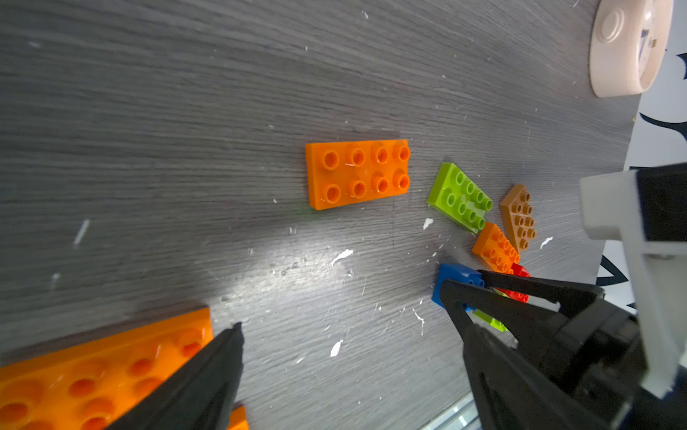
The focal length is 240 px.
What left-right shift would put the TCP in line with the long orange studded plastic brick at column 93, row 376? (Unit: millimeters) left 92
